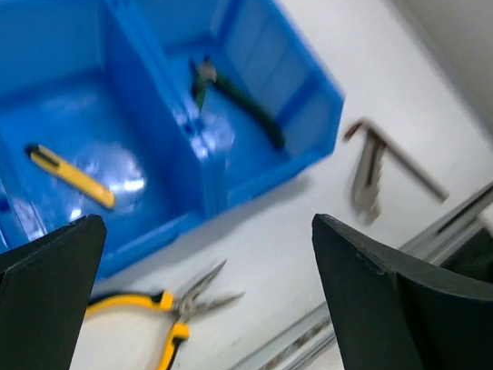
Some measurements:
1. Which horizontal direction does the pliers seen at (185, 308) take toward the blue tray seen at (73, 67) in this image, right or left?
Left.
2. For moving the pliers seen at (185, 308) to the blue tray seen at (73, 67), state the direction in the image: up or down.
Up.
